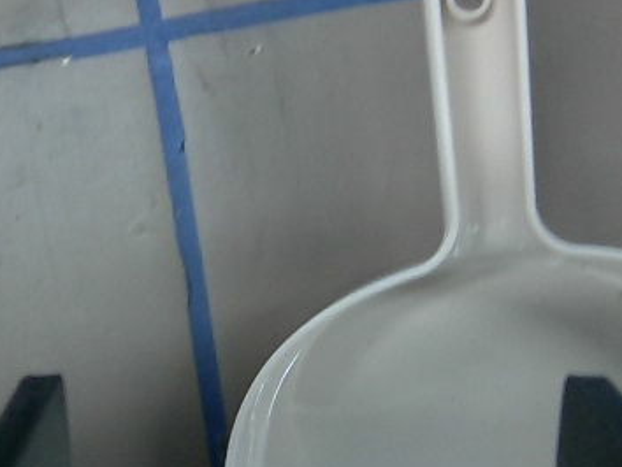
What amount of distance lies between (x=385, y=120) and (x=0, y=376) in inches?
8.14

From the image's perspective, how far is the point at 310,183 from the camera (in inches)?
13.93

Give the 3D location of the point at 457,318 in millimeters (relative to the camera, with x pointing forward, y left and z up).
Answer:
(356, -62, -36)

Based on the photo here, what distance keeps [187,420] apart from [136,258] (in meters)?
0.075

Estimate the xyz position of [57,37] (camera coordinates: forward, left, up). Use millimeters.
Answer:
(355, 114, 88)

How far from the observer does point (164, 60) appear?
35.4cm

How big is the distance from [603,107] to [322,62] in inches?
4.70

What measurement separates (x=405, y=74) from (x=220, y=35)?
0.082 m

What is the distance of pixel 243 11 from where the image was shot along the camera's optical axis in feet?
1.156

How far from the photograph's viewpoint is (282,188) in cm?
35.4

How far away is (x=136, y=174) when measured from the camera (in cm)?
35.6

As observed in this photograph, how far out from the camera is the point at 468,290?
35.5cm

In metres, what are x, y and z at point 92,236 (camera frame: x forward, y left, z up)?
(0.357, 0.098, -0.001)

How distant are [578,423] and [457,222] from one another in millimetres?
215

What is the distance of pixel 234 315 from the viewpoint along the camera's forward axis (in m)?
0.357

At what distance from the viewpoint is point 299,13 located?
0.352 metres

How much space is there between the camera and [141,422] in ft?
1.180

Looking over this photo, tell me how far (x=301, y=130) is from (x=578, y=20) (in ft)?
0.411
